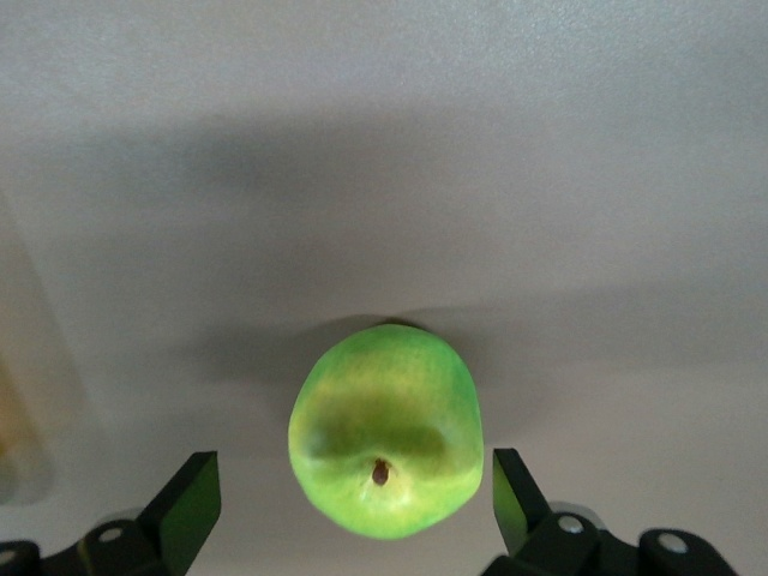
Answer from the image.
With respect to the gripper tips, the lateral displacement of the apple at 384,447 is 10mm to the right.
